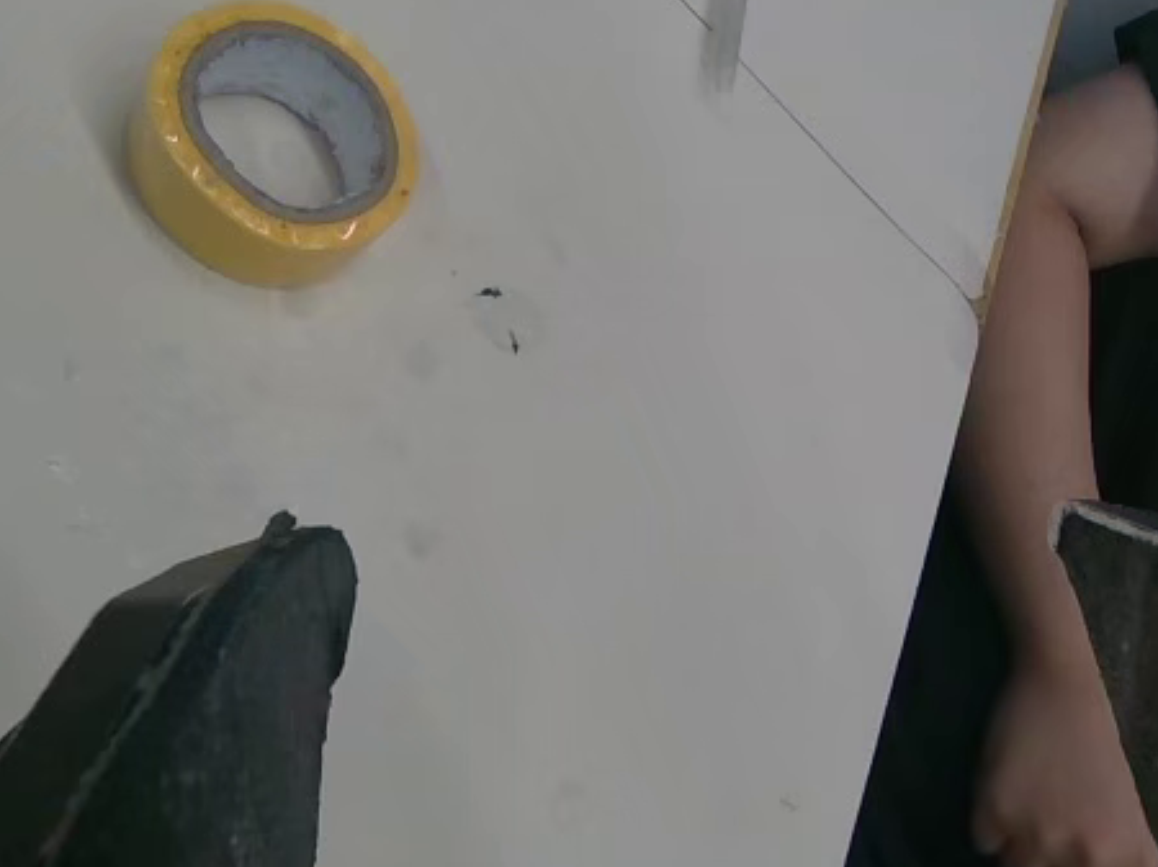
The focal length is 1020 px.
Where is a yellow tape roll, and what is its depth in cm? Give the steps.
Position in the image: (268, 50)
Edge pixels: (147, 83), (402, 210)
Span in pixels = sqrt((402 - 147)^2 + (210 - 83)^2) = 285 px
Physical span ≈ 4.6 cm
Depth = focal length * physical span / span in pixels = 1020 * 4.6 / 285 = 16.5 cm
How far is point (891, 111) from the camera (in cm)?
35.1
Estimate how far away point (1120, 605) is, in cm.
9.0
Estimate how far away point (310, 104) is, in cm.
19.4
